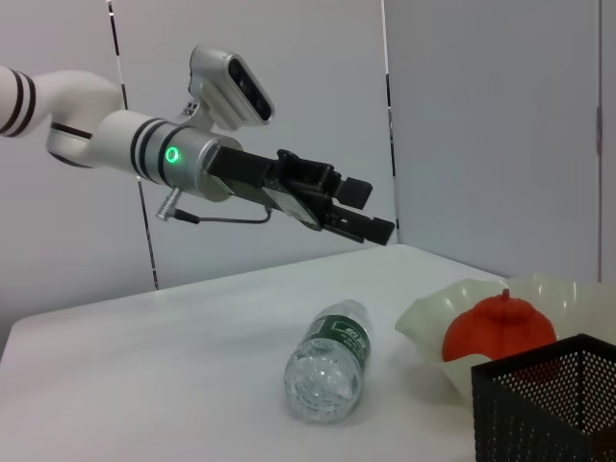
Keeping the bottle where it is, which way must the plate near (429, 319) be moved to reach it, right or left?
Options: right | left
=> left
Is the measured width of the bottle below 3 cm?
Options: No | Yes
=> No
